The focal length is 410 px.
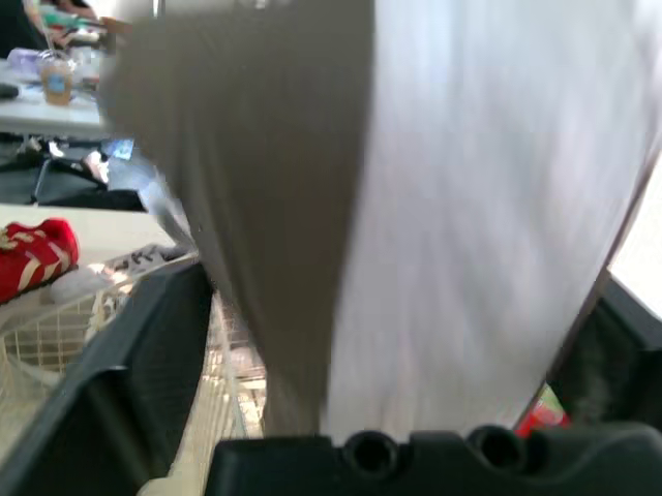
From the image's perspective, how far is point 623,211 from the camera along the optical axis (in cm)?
6.3

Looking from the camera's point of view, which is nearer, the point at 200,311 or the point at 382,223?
the point at 382,223

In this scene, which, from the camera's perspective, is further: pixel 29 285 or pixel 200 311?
pixel 29 285

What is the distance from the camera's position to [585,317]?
0.231 ft

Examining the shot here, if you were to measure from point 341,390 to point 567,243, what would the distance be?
4.4 cm

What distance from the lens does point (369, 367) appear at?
69mm

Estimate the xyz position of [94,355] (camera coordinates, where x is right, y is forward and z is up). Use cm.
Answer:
(-3.5, 6.0, -1.6)

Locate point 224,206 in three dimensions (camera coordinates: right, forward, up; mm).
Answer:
(-17, 67, 7)

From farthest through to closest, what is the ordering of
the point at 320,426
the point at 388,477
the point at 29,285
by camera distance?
1. the point at 29,285
2. the point at 320,426
3. the point at 388,477

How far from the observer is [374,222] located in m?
0.06

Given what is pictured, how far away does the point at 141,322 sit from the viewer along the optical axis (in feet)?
0.22

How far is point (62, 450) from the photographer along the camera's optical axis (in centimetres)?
5.3

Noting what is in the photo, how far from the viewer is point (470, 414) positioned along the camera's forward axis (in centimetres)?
7.4

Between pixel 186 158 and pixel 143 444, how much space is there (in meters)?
0.05

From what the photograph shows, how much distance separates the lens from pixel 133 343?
0.203 ft

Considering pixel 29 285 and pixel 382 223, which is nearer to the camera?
pixel 382 223

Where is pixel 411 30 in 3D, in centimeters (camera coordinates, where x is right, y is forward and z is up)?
(1.1, 5.3, 2.9)

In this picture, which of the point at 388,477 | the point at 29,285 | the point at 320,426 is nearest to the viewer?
the point at 388,477

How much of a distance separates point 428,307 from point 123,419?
0.05m

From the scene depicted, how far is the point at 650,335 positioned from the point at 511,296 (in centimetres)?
2.1

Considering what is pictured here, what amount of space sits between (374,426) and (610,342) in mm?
42

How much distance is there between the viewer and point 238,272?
70 millimetres
